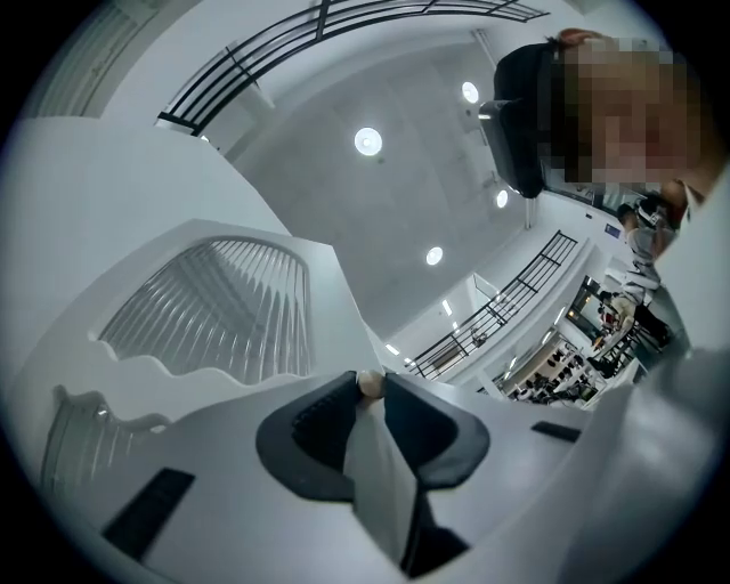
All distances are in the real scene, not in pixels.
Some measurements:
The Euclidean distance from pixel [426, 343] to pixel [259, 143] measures 904 centimetres.
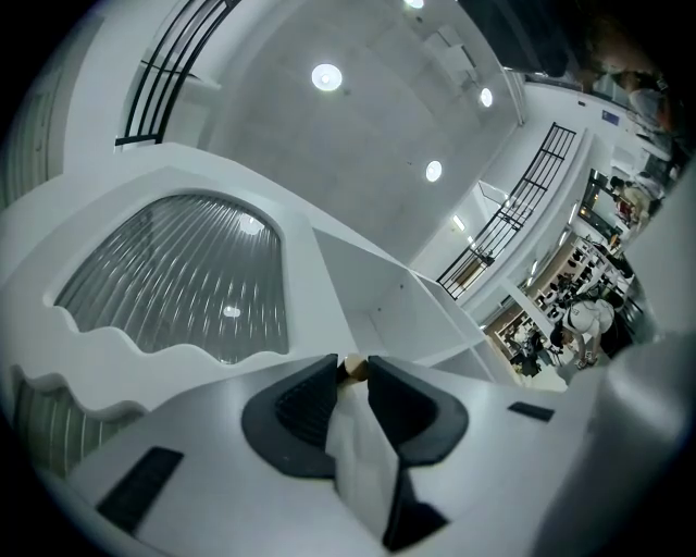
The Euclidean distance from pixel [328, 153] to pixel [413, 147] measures 231 centimetres.
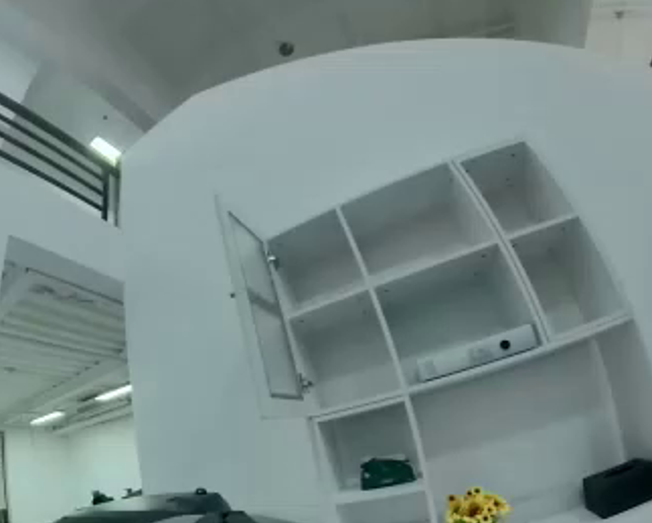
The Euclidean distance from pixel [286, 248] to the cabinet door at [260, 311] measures 44 centimetres.
